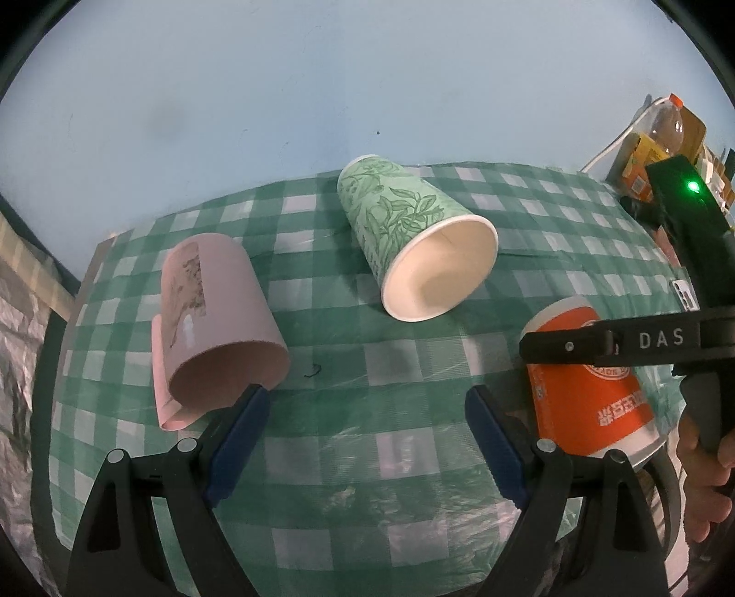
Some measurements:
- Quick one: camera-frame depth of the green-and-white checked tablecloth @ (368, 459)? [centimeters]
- 15.1 centimeters
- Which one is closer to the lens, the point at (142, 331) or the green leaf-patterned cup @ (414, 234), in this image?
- the green leaf-patterned cup @ (414, 234)
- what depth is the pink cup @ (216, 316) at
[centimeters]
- 12.3 centimeters
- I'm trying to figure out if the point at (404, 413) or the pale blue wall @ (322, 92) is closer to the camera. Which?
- the point at (404, 413)
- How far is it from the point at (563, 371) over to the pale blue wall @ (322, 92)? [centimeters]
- 31.0 centimeters
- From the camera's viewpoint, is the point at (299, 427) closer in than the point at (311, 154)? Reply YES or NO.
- YES
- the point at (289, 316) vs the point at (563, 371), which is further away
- the point at (289, 316)
